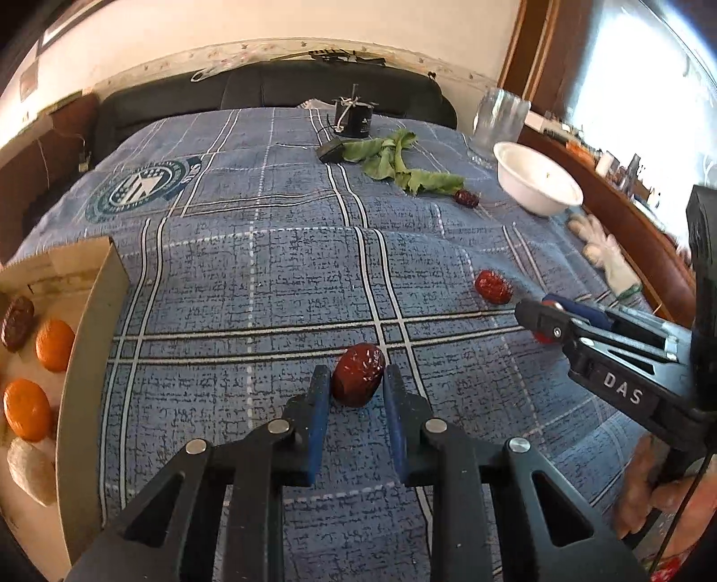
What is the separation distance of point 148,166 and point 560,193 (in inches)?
23.09

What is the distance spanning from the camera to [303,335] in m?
0.145

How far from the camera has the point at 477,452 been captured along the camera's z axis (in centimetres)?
6.5

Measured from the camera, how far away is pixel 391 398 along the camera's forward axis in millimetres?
92

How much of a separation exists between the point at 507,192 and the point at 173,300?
395 millimetres

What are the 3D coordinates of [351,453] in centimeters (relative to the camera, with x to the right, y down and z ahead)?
(-0.3, 6.8, 11.0)

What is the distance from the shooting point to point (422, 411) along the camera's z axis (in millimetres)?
84

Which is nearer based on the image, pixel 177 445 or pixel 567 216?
pixel 177 445

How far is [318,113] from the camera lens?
446 millimetres

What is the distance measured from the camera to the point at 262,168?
0.262m

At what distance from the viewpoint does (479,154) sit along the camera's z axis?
15.88 inches

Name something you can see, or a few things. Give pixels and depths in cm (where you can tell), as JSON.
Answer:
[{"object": "cardboard box", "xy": [88, 340]}, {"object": "wrinkled red date", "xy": [359, 381], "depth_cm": 11.1}]

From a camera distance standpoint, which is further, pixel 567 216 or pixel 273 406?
pixel 567 216

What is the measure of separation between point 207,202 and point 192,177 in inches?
2.72

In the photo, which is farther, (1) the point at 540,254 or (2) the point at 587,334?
(1) the point at 540,254

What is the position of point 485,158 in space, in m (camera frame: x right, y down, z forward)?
(0.224, -0.250, 0.399)

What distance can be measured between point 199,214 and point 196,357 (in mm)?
138

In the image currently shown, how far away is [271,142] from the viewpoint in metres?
0.319
